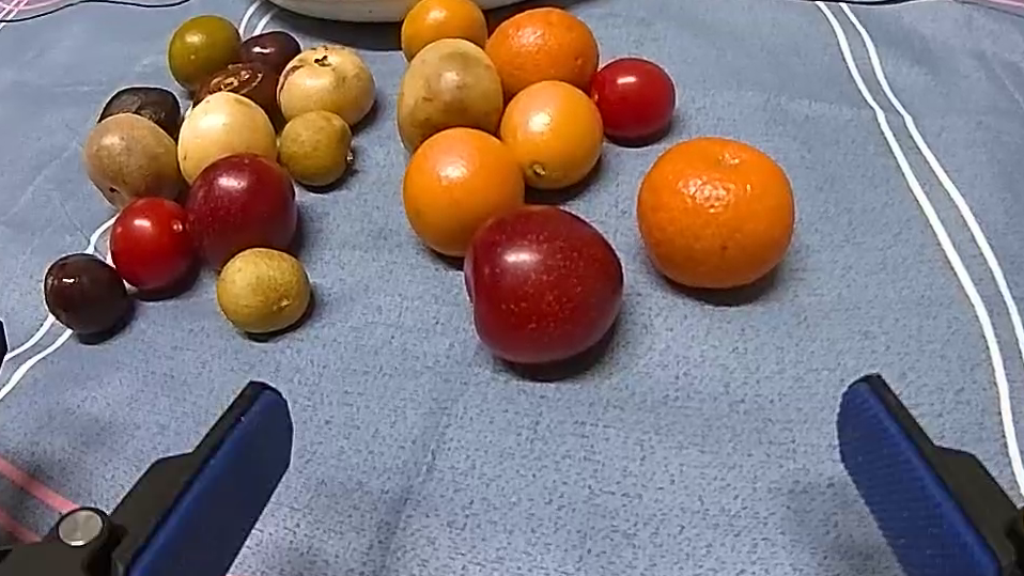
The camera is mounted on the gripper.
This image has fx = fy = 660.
Input: Which direction, right or left, would a robot push the tangerine to get it to the red plum?
Output: left
Input: Compared with 67 mm, is the red plum wider? Return a boolean.
Output: false
Input: Is the tangerine under 19 mm wide? Return a boolean.
Output: false
